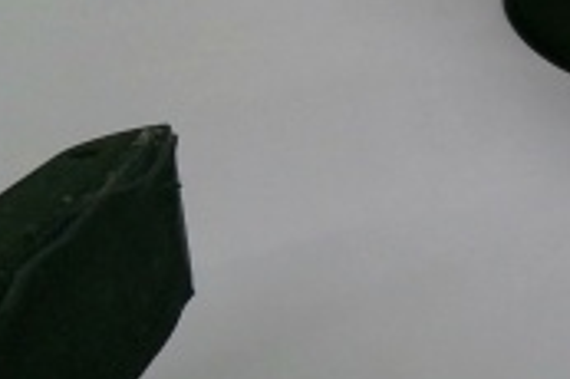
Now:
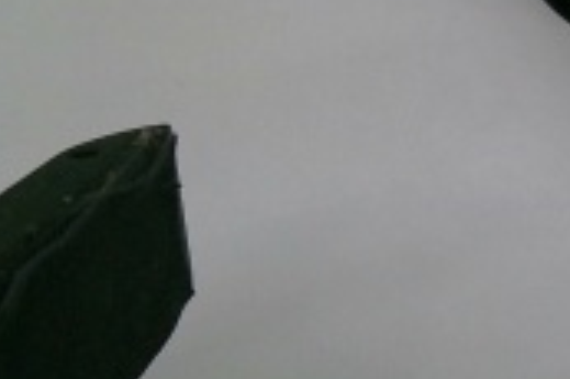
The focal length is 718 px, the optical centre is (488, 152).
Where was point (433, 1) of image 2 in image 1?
[413, 40]
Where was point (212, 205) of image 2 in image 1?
[200, 243]
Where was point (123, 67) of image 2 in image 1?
[114, 111]
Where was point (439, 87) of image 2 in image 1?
[419, 123]
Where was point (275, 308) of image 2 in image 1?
[261, 340]
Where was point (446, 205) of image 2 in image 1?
[426, 238]
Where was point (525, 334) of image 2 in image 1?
[503, 360]
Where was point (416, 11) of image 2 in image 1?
[397, 50]
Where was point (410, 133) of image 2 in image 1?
[391, 168]
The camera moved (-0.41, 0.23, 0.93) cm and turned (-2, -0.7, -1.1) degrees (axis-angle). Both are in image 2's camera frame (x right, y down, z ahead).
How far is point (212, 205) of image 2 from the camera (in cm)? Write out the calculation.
In image 1: (200, 243)
Lens distortion: small
Without the rotation = (200, 243) rotated by (2, 0.7, 1.1) degrees = (210, 212)
Parallax in y = 212 − 205 = 7 px, too small to triangulate
Depth ≈ 18.1 cm
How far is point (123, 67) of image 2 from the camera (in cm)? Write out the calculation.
In image 1: (114, 111)
Lens distortion: small
Without the rotation = (114, 111) rotated by (2, 0.7, 1.1) degrees = (125, 79)
Parallax in y = 79 − 67 = 12 px
Pixels from centre = 79 − 152 = -73 px
Depth = (focal length × move down − pixels from centre × move ahead) / parallax = (718 × 0.23 − (-73) × 0.93) / 12 = (165.14 − (-67.89)) / 12 = 233.03 / 12 = 19.4 cm
